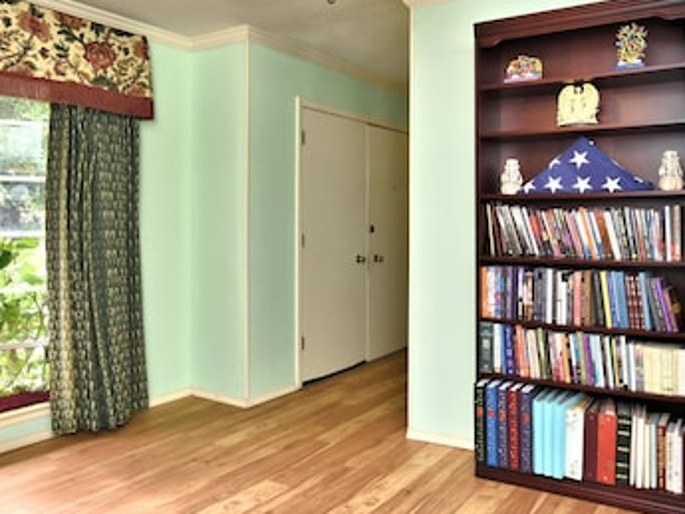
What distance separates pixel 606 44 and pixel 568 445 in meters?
1.82

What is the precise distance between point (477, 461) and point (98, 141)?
2.64 metres

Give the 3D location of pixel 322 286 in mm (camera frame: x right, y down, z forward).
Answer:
(-136, 208, 4667)

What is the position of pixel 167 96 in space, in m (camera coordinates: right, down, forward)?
(-1.12, -1.05, 4.12)

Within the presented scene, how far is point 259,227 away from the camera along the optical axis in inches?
162

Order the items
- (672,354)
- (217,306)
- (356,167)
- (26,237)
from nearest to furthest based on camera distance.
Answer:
(672,354) < (26,237) < (217,306) < (356,167)

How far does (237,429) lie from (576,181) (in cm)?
227

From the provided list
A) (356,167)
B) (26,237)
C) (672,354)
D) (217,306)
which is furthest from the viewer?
(356,167)

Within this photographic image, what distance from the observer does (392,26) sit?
3.83 metres

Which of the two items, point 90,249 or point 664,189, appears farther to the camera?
point 90,249

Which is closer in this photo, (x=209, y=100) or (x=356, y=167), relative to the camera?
(x=209, y=100)

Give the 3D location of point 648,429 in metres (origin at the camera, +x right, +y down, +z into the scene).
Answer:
(1.24, 0.69, 2.54)

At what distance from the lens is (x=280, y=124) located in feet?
13.9

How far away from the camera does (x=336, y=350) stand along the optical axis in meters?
4.83

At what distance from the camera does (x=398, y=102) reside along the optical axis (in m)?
5.46

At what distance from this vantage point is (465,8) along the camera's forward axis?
3150 millimetres

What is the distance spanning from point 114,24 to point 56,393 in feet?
6.92

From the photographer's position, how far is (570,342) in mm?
2745

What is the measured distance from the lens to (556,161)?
9.28ft

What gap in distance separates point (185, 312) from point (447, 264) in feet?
6.34

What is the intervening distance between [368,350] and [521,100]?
2.69m

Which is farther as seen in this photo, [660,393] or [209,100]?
[209,100]

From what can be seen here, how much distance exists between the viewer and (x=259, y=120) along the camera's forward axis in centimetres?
407
